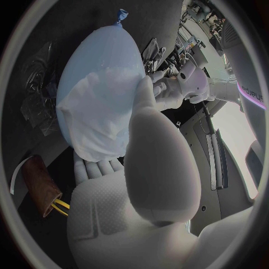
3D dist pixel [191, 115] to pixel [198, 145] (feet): 5
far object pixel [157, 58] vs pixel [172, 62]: pixel [172, 62]
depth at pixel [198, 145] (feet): 5
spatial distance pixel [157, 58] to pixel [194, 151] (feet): 6
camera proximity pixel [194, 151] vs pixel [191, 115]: pixel [194, 151]
